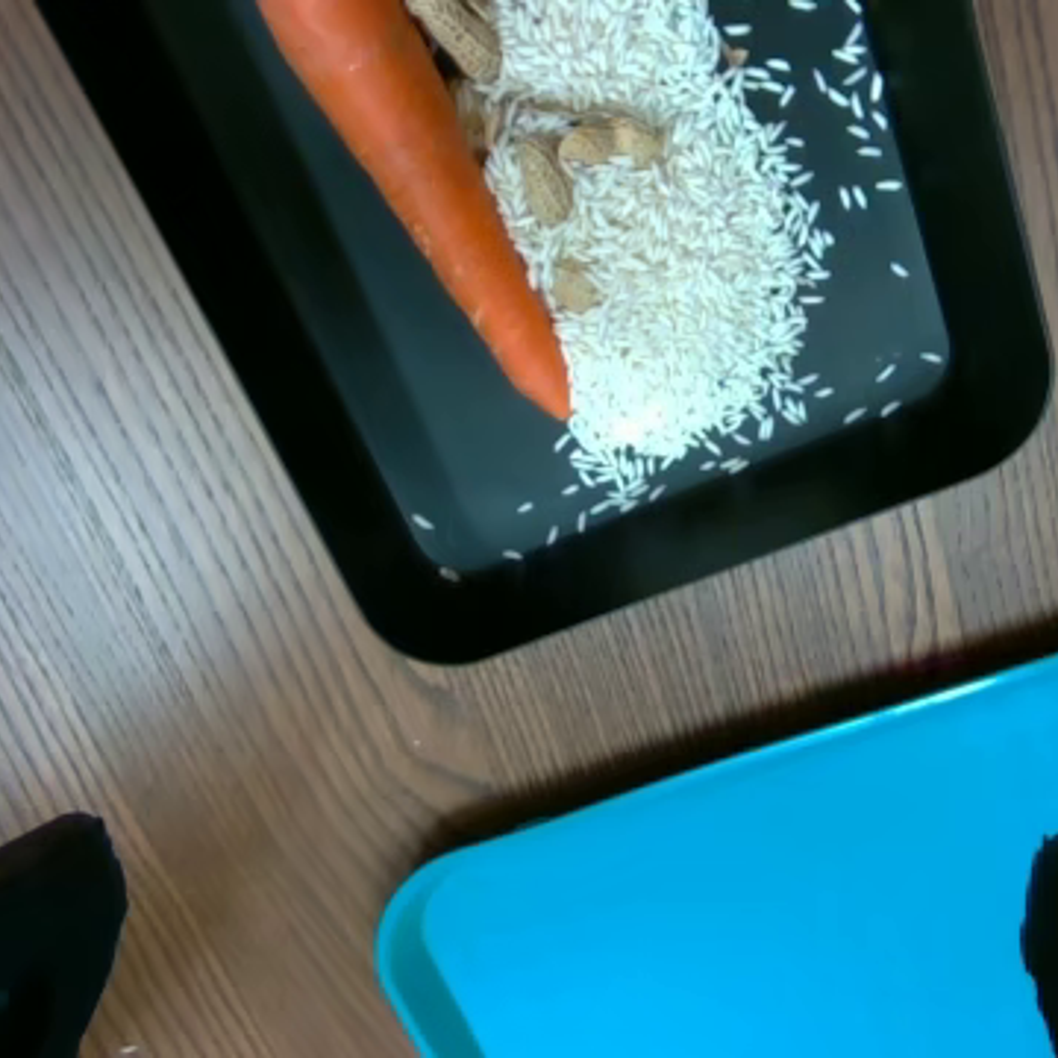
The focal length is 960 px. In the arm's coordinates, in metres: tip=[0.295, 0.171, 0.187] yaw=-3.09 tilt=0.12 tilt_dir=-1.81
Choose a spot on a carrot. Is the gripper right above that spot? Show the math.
Carrot: pixel (354, 45)
Going straight down, the gripper lands at: (553, 423)
Gap right in the picture ≈ -0.045 m
Gap up in the picture ≈ 0.094 m
Picture right, in the arm's axes = (cos(yaw), sin(yaw)) = (cos(-3.09), sin(-3.09)) = (-0.999, -0.052)
Picture up, in the arm's axes = (-sin(yaw), cos(yaw)) = (0.052, -0.999)
Move = gap right · picture right + gap up · picture up = -0.045 · (-0.999, -0.052) + 0.094 · (0.052, -0.999) = (0.050, -0.092) m
Goal = tip + move = (0.295, 0.171) + (0.050, -0.092) = (0.345, 0.079) m
Distance to move = √(0.050² + (-0.092)²) = 0.105 m
Lined up (within 0.02 m)? 0.105 ≥ 0.02, so no
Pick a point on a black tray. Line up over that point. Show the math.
Black tray: pixel (412, 442)
Going straight down, the gripper lands at: (553, 423)
Gap right in the picture ≈ -0.040 m
Gap up in the picture ≈ -0.006 m
Picture right, in the arm's axes = (cos(yaw), sin(yaw)) = (cos(-3.09), sin(-3.09)) = (-0.999, -0.052)
Picture up, in the arm's axes = (-sin(yaw), cos(yaw)) = (0.052, -0.999)
Move = gap right · picture right + gap up · picture up = -0.040 · (-0.999, -0.052) + (-0.006) · (0.052, -0.999) = (0.040, 0.008) m
Goal = tip + move = (0.295, 0.171) + (0.040, 0.008) = (0.335, 0.179) m
Distance to move = √(0.040² + 0.008²) = 0.041 m
Already lined up (within 0.02 m)? 0.041 ≥ 0.02, so no
